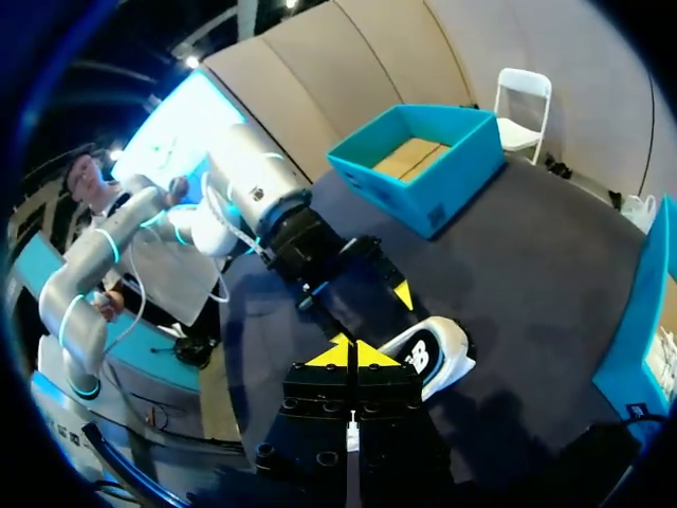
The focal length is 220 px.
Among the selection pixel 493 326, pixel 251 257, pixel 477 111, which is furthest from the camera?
pixel 251 257

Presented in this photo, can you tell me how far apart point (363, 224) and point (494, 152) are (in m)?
0.369

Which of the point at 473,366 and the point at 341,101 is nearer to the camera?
the point at 473,366

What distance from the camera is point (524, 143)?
825mm

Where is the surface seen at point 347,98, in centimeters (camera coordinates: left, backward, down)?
(6.3, -180.8, -161.3)

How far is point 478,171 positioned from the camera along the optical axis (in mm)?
389

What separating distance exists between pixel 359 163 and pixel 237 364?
700 millimetres

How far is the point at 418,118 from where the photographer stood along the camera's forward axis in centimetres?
55.2

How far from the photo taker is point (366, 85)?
174.8 cm

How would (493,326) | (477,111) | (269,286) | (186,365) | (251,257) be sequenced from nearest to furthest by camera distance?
(493,326) < (477,111) < (269,286) < (251,257) < (186,365)

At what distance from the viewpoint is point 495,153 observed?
1.267 feet

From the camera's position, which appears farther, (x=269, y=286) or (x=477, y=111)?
(x=269, y=286)

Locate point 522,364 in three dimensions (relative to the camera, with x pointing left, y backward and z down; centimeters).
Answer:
(-24.0, -22.5, 14.9)

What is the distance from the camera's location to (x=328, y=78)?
63.42 inches

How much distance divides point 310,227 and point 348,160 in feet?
1.549

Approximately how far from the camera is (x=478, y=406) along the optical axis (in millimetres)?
227

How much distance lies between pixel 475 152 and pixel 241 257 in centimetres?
88.5

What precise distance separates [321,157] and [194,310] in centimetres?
169.3

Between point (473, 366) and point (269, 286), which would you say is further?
point (269, 286)

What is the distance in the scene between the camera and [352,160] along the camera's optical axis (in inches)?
25.05

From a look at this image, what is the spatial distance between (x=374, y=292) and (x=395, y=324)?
81mm

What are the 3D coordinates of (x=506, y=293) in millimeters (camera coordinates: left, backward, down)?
(-243, -293, 53)

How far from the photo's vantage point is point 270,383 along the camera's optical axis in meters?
0.427
